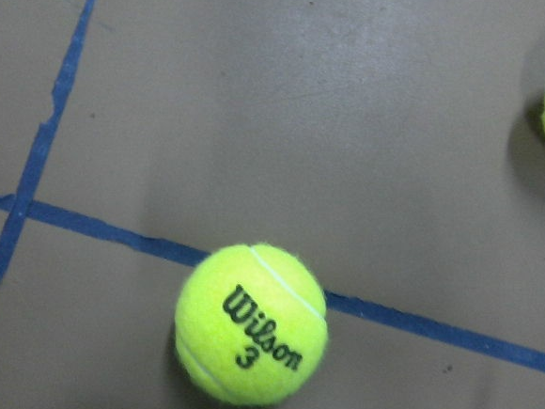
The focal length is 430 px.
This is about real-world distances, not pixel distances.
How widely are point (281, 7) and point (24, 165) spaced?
168 mm

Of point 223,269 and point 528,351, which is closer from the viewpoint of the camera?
point 223,269

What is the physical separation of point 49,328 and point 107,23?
0.170 m

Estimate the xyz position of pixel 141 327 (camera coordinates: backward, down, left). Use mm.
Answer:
(-233, 65, 70)

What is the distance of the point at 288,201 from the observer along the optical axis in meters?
0.240

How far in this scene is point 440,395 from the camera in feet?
0.768

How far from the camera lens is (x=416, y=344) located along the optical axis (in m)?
0.236

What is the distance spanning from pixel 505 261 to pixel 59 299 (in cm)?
24.3

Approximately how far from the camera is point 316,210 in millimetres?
240

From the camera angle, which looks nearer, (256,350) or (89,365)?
(256,350)

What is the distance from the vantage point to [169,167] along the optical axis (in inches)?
9.43

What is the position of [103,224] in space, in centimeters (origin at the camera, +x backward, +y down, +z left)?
(-23.6, 1.1, 9.1)

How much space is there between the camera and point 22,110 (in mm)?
239

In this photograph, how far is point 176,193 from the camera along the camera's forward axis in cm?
23.8

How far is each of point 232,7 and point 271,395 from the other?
204 mm

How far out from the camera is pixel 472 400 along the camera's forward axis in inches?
9.23

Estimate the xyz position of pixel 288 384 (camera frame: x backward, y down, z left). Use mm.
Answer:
(-179, 73, -7)

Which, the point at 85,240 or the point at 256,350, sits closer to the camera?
the point at 256,350

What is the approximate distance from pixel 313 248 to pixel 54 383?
0.504ft

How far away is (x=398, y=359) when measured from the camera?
0.235 meters

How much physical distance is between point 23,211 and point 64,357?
81mm
